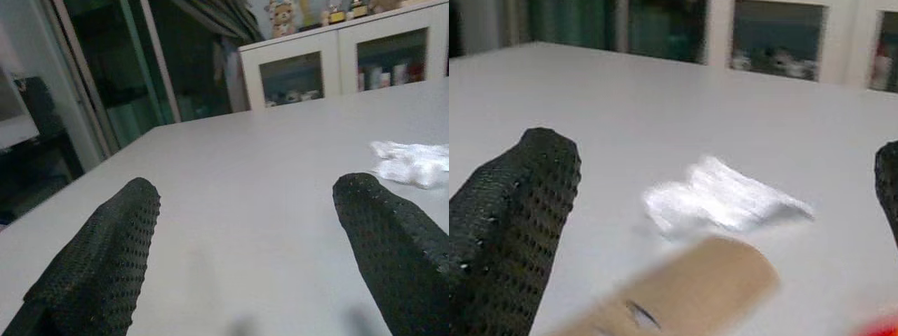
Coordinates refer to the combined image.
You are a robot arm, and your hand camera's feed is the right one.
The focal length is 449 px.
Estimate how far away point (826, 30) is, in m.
1.040
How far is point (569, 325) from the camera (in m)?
0.232
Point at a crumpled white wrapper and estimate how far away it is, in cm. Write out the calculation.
Pixel: (720, 197)
Opposite edges: (643, 201), (777, 190)
Size in pixels = √((777 - 643)² + (201 - 190)²) = 134 px
Physical size ≈ 11.4 cm
Distance = focal length × physical size / size in pixels = 449 × 11.4 / 134 = 38.2 cm
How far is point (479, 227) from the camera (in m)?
0.063
